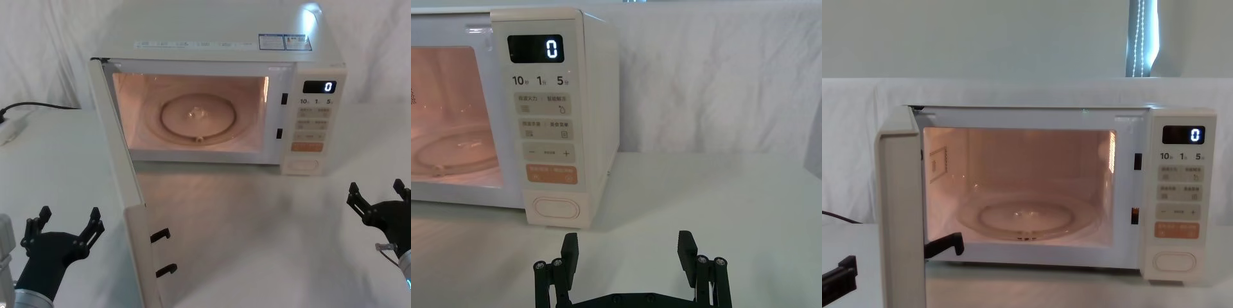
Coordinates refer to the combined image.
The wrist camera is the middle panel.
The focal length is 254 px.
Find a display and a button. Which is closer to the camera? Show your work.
Display: pixel (536, 48), depth: about 22.9 cm
Button: pixel (557, 208), depth: about 30.1 cm
Compare the depths: 22.9 < 30.1
Answer: display
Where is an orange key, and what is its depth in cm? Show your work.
Position in the image: (552, 174)
Opposite edges: (527, 172), (577, 175)
Apparent size = sqrt((577 - 527)^2 + (175 - 172)^2) = 50 px
Physical size: about 5.8 cm
Distance = focal length * physical size / apparent size = 254 * 5.8 / 50 = 29.5 cm
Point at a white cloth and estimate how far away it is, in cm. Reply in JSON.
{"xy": [712, 84], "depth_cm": 56.3}
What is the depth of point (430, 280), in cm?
25.6
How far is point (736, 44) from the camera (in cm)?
52.6
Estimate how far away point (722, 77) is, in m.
0.55
